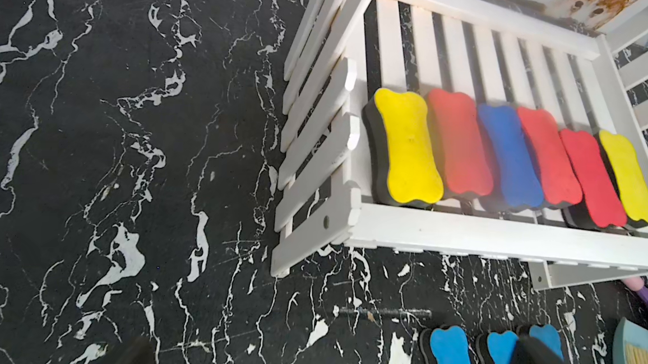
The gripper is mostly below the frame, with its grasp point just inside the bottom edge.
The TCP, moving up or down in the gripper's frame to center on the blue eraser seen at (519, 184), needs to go 4.3 cm down.
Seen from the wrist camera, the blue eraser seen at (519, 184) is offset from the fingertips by 12.0 cm right.
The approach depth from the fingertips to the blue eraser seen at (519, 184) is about 14.4 cm.
